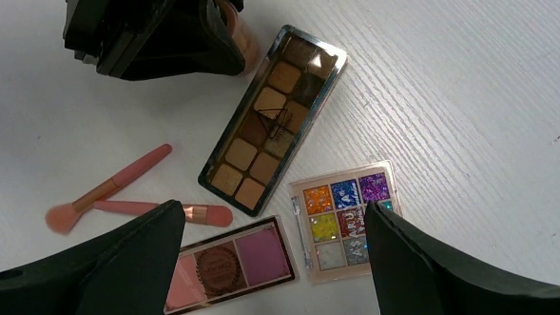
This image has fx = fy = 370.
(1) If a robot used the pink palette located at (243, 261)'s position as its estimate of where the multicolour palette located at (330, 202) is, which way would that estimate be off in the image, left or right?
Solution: Left
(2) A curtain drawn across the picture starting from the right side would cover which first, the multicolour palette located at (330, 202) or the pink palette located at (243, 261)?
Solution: The multicolour palette
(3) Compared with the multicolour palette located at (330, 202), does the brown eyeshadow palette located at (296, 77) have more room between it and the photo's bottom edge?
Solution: Yes
